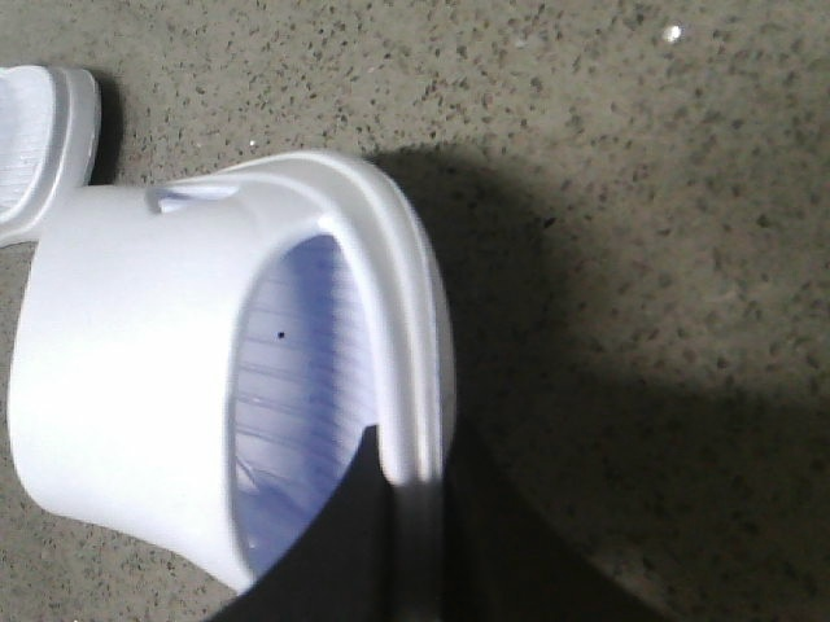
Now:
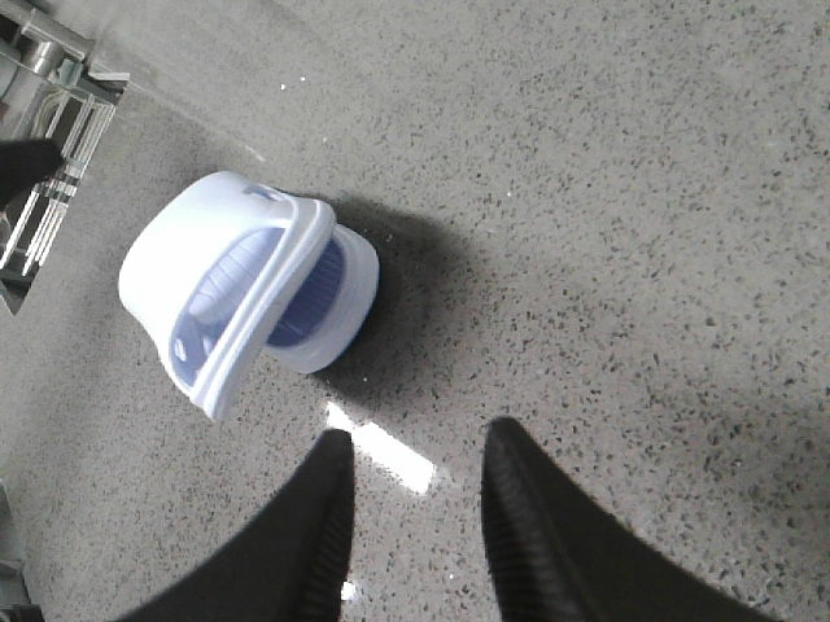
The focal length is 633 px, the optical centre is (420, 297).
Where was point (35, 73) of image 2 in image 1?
out of view
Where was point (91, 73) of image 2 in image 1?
out of view
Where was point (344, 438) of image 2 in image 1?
on the gripper
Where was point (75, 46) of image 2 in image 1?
out of view
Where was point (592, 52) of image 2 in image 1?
out of view
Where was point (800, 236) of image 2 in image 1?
out of view
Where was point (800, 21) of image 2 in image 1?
out of view
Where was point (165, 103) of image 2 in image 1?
out of view
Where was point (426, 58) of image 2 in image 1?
out of view
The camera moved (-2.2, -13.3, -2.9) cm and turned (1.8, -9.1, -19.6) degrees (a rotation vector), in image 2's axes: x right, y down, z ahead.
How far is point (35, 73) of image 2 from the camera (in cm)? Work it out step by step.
Same point in image 1: out of view, so can't triangulate
Estimated depth ≈ 98.4 cm
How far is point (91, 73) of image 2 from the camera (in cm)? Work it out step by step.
Same point in image 1: out of view, so can't triangulate
Estimated depth ≈ 97.3 cm
